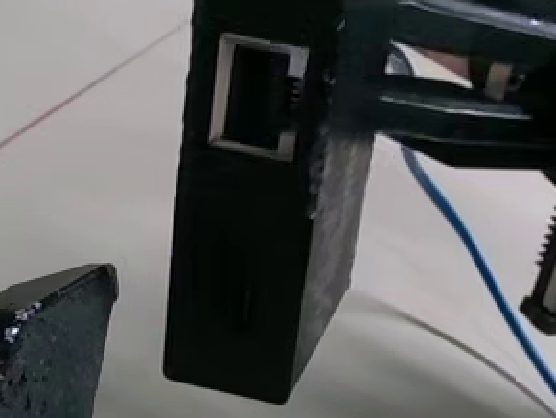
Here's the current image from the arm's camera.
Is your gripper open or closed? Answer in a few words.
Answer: Partly open
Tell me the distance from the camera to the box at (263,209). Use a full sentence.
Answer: The range from the camera to the box at (263,209) is 0.107 metres.
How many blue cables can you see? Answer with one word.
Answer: One
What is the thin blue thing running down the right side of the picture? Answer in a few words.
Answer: A blue cable
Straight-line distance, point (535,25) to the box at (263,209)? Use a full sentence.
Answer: The box at (263,209) lies at a distance from point (535,25) of about 0.070 metres.
